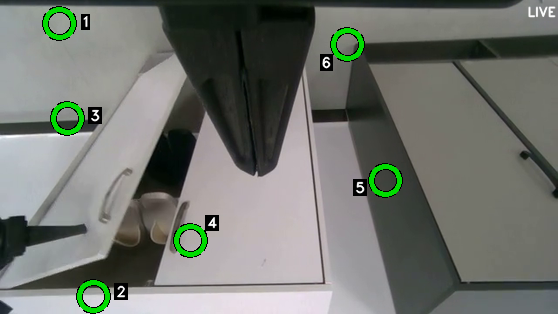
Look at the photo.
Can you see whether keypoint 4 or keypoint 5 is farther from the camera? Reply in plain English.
Keypoint 5 is deeper.
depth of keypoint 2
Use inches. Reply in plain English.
15.3 in.
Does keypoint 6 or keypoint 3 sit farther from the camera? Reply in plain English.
Farther: keypoint 3
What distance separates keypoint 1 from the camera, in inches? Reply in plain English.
Estimated at 35.7 in.
